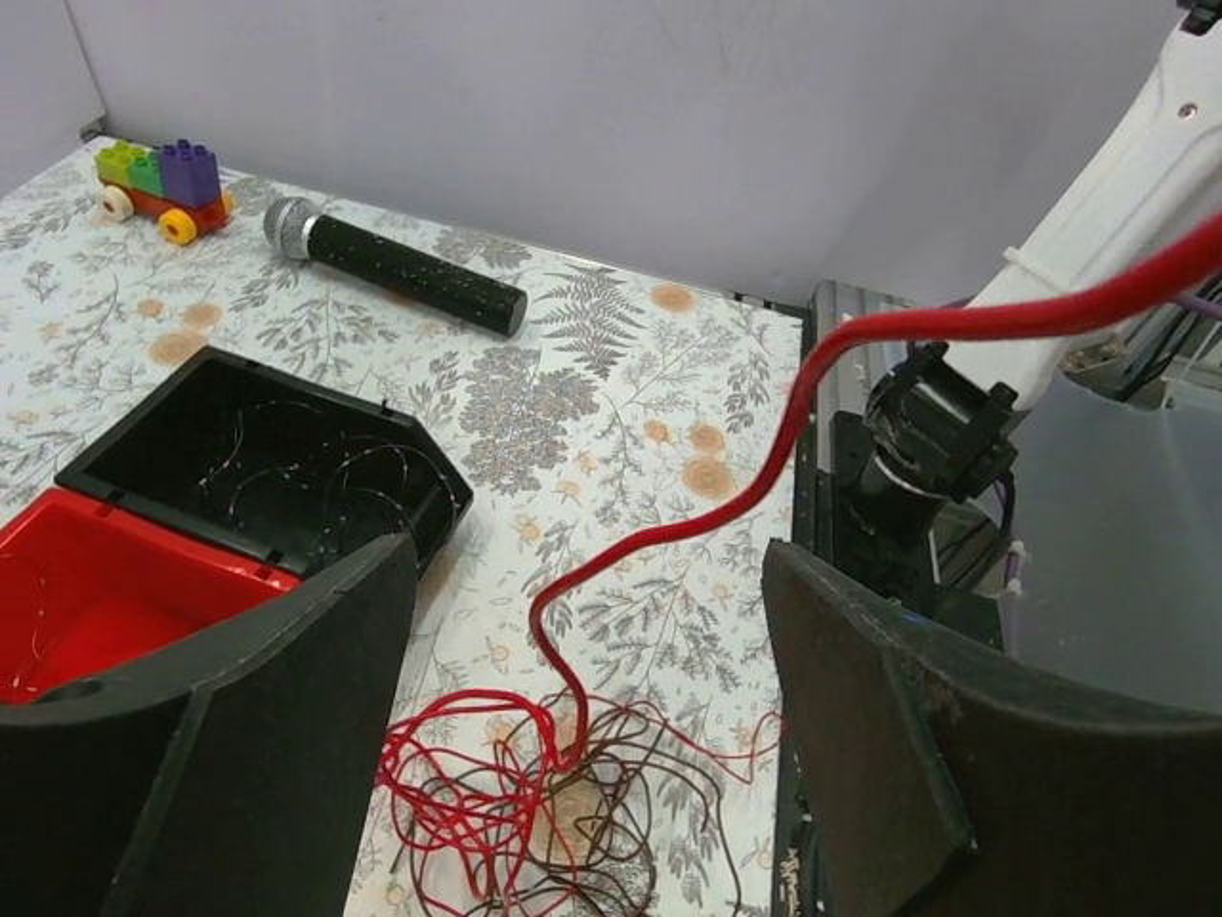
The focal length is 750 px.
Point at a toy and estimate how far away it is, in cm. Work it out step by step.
Pixel: (172, 182)
Endpoints: (103, 195), (229, 191)
Size in pixels = sqrt((229 - 103)**2 + (195 - 191)**2) = 126 px
True size ~ 10.2 cm
Depth = focal length * true size / size in pixels = 750 * 10.2 / 126 = 60.7 cm
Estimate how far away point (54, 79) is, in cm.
68.6
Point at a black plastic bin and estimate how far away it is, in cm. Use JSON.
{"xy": [252, 459], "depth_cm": 48.3}
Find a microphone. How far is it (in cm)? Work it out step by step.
Pixel: (298, 230)
Endpoints: (266, 215), (520, 322)
Size in pixels = sqrt((520 - 266)**2 + (322 - 215)**2) = 276 px
True size ~ 22.8 cm
Depth = focal length * true size / size in pixels = 750 * 22.8 / 276 = 62.0 cm
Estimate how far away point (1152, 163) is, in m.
0.365
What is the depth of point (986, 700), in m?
0.069
